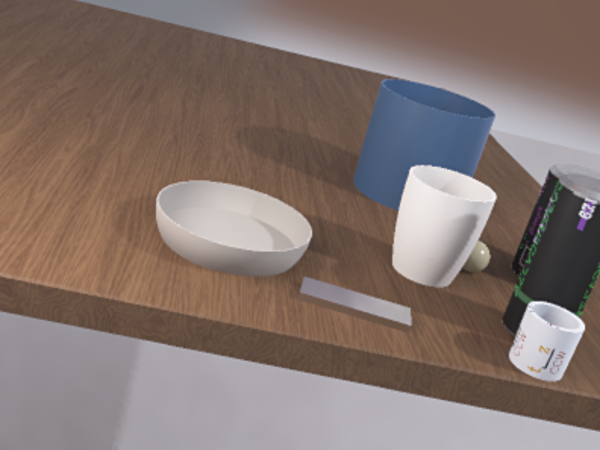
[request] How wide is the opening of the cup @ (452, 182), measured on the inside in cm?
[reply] 7.3
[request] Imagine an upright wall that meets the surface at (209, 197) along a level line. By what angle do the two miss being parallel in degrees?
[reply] 17
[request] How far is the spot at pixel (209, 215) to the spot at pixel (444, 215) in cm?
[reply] 20.2
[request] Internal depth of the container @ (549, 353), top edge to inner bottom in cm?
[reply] 3.9
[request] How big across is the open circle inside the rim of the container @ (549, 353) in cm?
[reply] 3.4
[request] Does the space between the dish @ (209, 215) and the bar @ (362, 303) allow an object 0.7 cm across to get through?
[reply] yes
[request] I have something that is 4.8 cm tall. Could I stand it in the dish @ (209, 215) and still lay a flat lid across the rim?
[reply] no
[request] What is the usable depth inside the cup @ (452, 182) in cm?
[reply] 8.5
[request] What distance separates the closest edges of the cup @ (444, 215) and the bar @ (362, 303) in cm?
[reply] 6.4
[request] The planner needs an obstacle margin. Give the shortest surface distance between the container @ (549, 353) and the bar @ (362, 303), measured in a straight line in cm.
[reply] 7.8
